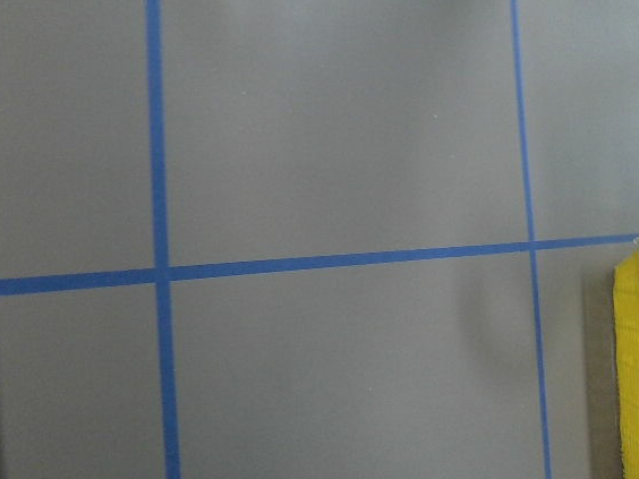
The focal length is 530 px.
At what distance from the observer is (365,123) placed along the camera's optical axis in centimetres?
47.6

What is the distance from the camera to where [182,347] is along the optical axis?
0.38 metres

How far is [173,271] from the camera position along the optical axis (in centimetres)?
37.7

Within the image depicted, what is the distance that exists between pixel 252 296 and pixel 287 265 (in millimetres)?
39

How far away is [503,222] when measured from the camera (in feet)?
1.84

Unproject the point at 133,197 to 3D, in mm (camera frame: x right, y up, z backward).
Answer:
(-129, 29, -367)

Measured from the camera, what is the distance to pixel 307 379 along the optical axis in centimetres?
42.5

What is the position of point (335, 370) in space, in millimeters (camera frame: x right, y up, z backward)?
(14, -110, -439)

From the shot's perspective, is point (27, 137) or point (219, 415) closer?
point (27, 137)

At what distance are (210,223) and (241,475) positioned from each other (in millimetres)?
189

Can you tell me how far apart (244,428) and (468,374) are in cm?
23.8

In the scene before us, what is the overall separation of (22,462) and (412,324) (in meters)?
0.32

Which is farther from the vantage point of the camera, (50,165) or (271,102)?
(271,102)

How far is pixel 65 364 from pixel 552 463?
0.51 meters

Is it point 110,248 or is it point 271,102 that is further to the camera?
point 271,102

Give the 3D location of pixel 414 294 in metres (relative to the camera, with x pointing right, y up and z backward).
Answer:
(0.088, -0.052, -0.489)

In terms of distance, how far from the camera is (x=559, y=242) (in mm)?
603

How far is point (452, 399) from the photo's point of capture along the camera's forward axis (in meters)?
0.50

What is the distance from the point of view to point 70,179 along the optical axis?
348 millimetres

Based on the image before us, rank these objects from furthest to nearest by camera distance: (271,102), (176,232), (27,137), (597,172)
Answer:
(597,172), (271,102), (176,232), (27,137)

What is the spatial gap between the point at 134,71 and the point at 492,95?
374 mm

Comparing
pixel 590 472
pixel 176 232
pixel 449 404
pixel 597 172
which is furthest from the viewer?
pixel 597 172

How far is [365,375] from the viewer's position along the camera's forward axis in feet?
1.49
